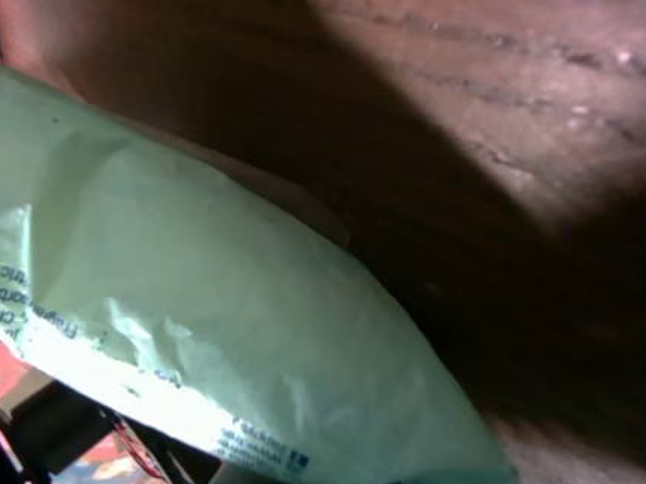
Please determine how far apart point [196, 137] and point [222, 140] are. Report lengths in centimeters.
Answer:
About 0.9cm.
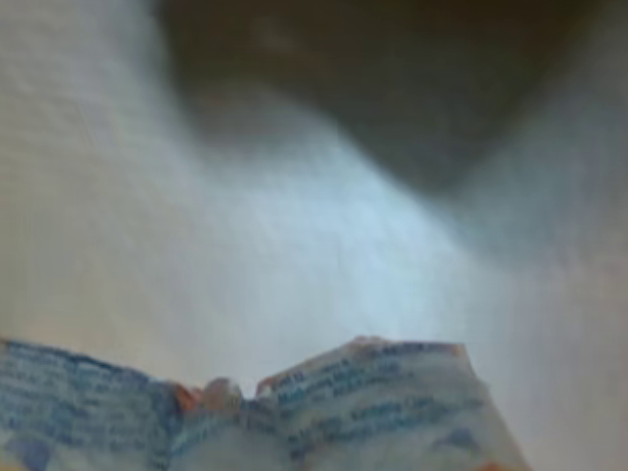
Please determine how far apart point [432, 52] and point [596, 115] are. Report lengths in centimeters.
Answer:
About 2.3cm.
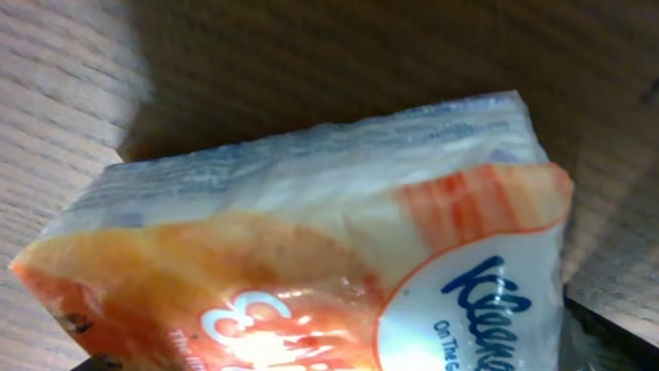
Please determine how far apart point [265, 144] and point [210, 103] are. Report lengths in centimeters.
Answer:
About 1.2cm.
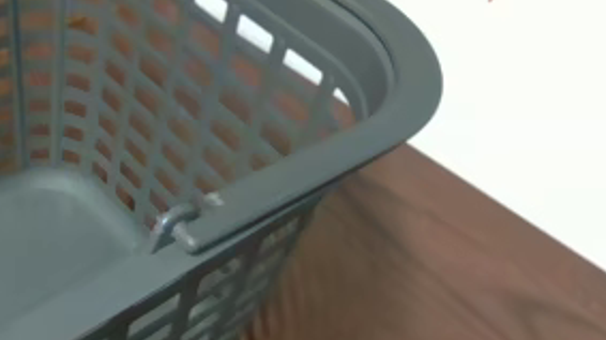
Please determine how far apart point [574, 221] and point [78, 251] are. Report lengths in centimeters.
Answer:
About 43.4cm.
